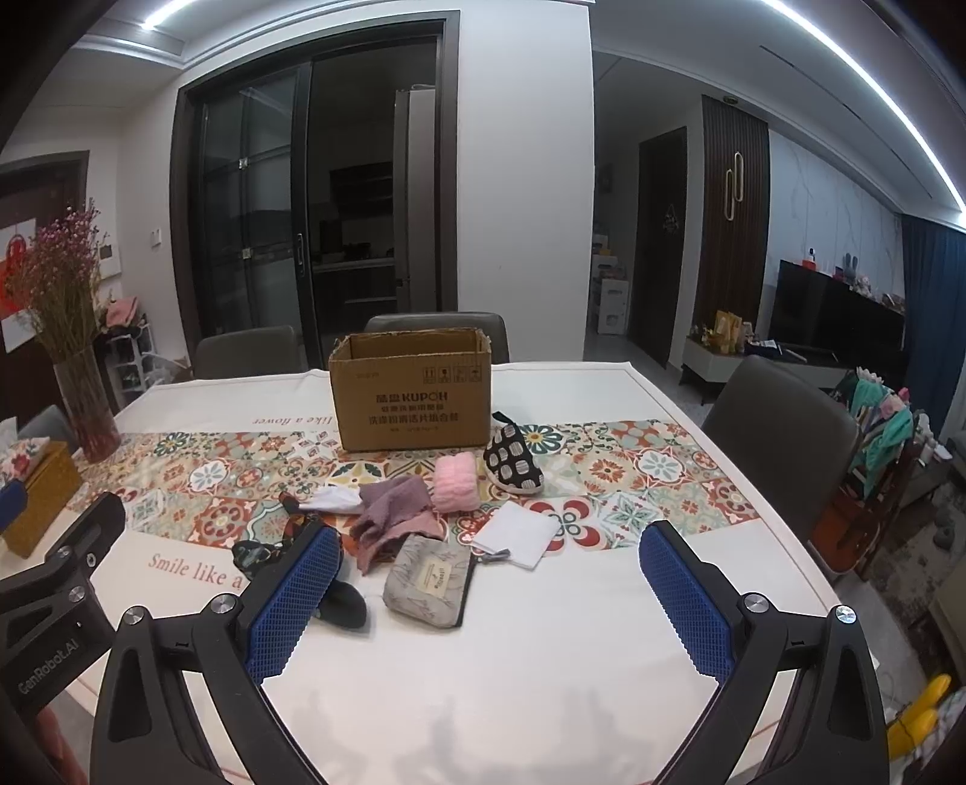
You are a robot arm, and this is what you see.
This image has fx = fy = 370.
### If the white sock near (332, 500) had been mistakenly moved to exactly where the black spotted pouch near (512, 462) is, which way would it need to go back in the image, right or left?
left

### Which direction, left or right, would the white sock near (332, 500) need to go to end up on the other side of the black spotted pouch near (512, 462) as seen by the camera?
right

